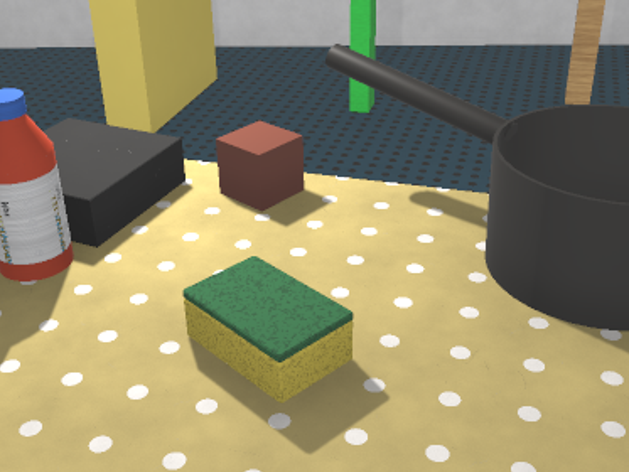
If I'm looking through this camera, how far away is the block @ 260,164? 68.4 centimeters
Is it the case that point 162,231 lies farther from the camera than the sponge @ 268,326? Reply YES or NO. YES
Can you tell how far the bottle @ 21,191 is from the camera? 58.0 centimeters
